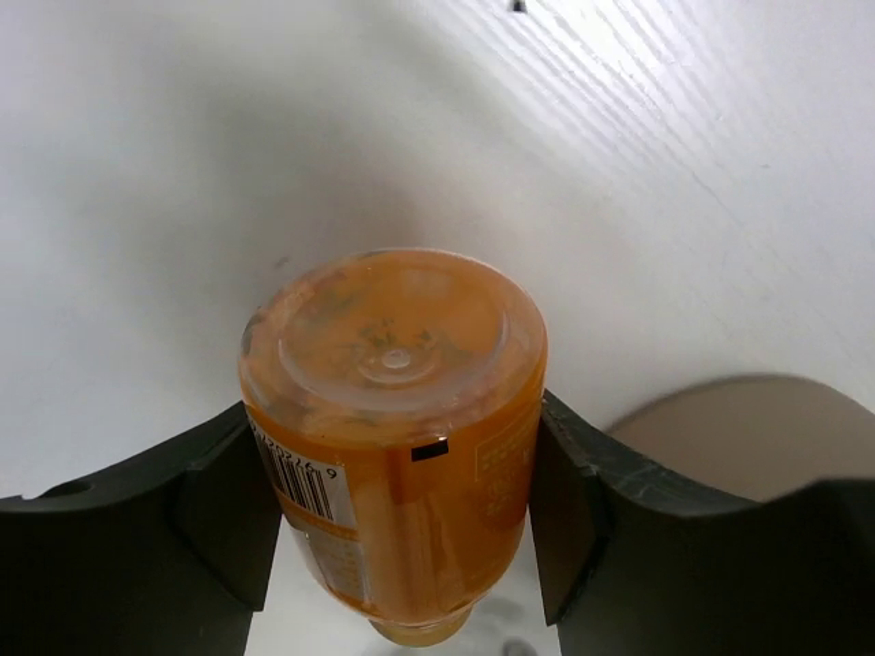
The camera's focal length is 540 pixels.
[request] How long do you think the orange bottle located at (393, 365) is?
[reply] about 82 mm
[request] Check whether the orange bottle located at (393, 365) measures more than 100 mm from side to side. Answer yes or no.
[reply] no
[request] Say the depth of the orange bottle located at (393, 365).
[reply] about 102 mm
